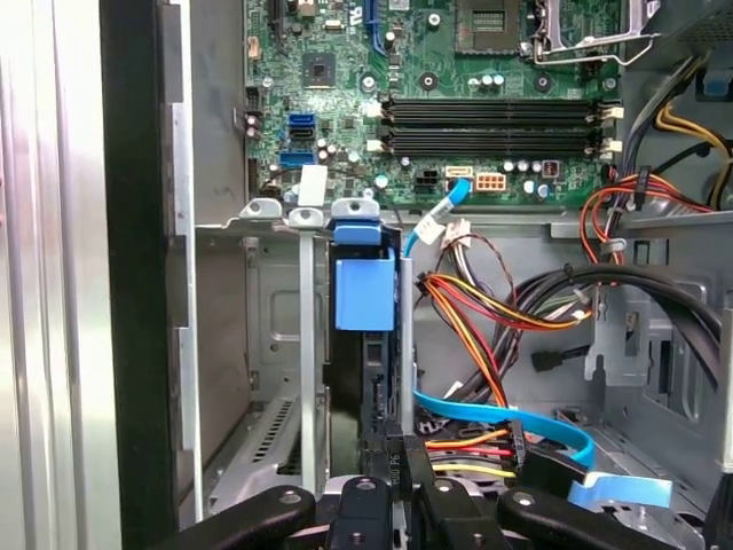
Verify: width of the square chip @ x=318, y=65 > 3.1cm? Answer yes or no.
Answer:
no
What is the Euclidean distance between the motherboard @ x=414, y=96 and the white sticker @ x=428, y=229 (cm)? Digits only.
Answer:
10.1
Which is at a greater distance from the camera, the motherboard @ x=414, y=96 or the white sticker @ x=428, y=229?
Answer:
motherboard
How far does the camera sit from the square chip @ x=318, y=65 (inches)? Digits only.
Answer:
11.5
